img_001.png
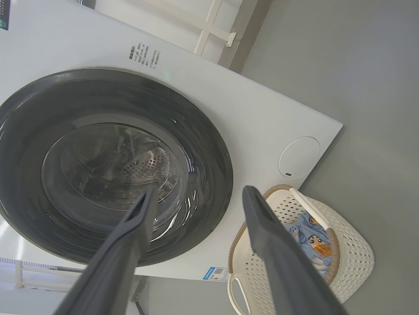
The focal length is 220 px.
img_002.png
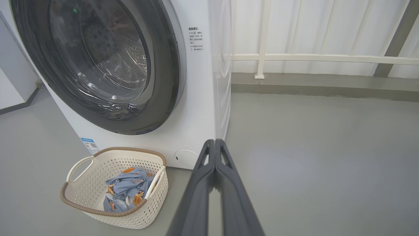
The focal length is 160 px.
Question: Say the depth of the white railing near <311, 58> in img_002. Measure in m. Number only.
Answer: 1.012

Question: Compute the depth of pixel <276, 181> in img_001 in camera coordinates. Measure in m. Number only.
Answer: 0.517

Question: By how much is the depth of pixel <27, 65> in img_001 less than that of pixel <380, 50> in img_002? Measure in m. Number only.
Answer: 0.595

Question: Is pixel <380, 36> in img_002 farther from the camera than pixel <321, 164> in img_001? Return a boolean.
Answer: True

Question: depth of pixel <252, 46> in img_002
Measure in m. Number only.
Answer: 1.069

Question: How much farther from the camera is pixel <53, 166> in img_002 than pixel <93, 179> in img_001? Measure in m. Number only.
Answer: 0.225

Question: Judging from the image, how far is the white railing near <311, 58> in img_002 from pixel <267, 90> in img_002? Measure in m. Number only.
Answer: 0.333

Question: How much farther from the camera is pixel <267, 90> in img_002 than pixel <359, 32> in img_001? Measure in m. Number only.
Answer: 0.525

